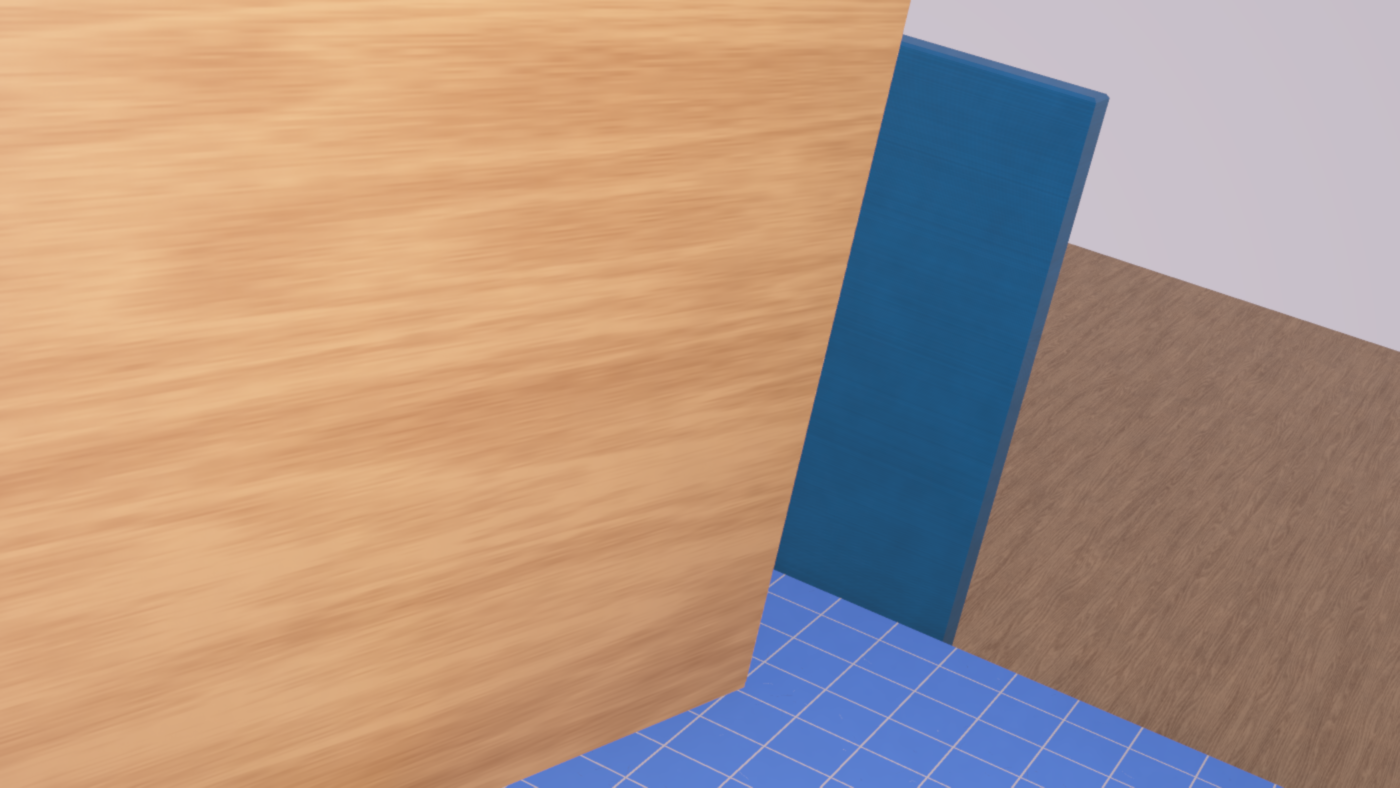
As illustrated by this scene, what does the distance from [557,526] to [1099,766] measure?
0.40 metres

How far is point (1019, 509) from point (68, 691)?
9.591 ft

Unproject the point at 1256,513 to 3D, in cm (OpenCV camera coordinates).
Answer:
(113.1, 24.3, 373.6)

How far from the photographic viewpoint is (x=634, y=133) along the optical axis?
83.3 cm

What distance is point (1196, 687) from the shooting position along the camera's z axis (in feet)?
9.78

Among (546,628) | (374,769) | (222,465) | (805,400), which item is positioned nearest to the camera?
(222,465)

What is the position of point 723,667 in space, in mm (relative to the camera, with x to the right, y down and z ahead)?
(14, 160, 1076)

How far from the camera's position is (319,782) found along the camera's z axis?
0.85 metres

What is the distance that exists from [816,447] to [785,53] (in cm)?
138.3

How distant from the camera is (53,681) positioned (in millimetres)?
711

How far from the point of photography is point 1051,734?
1124mm

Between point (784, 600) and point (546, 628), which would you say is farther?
point (784, 600)

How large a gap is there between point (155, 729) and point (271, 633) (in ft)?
0.20

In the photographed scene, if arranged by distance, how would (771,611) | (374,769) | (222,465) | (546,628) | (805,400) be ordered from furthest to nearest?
(771,611)
(805,400)
(546,628)
(374,769)
(222,465)

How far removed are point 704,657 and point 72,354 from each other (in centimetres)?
48.7

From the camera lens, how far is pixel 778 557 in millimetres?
2315

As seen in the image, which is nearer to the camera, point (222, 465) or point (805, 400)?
point (222, 465)

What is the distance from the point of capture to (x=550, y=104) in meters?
0.79

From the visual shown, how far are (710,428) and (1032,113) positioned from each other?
1.16 metres

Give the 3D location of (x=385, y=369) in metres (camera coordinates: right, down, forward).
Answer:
(-0.133, -0.010, 0.776)

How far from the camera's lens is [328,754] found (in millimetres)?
847

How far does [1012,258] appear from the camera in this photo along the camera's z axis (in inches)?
81.65

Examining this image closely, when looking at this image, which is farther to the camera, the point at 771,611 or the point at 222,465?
the point at 771,611
